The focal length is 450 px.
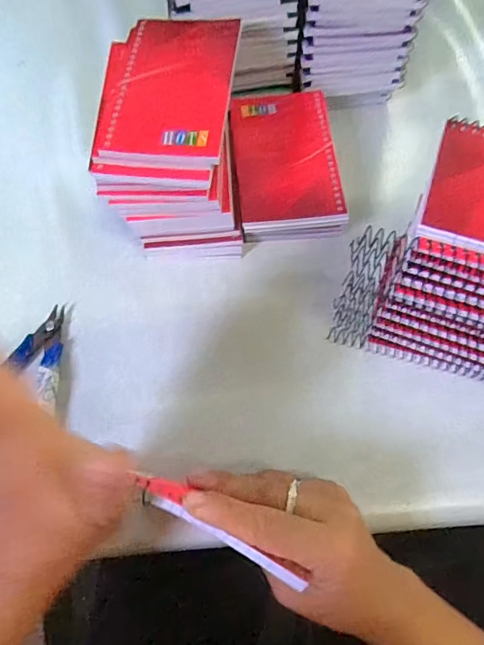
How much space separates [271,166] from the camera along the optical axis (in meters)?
0.366

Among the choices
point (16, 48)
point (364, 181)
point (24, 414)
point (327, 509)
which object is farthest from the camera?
point (16, 48)

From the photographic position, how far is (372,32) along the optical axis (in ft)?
1.196

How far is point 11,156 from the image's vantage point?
0.437m

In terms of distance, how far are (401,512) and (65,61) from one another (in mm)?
536

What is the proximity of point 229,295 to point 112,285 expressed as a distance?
10.0cm

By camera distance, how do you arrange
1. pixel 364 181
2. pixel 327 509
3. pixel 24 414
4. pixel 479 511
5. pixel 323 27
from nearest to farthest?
pixel 24 414 → pixel 327 509 → pixel 479 511 → pixel 323 27 → pixel 364 181

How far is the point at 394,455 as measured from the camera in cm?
31.1

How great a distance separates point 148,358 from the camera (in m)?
0.350

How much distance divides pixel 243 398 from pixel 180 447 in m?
0.058

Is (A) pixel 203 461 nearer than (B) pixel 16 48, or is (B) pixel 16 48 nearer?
(A) pixel 203 461

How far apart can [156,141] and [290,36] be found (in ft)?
0.545

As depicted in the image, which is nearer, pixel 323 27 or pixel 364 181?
pixel 323 27

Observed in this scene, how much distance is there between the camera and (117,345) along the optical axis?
357mm

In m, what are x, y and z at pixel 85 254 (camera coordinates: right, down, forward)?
(-0.136, -0.060, 0.389)

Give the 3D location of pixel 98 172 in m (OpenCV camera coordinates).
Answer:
(-0.098, -0.102, 0.304)

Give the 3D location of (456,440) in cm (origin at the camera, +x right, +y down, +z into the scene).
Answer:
(15.1, 8.3, 31.5)

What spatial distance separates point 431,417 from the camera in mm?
322

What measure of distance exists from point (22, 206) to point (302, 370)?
29.7cm

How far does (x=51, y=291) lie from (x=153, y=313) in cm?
8.9

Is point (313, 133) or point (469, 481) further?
point (313, 133)

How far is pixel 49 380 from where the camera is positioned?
1.087 feet

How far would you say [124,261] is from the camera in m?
0.383
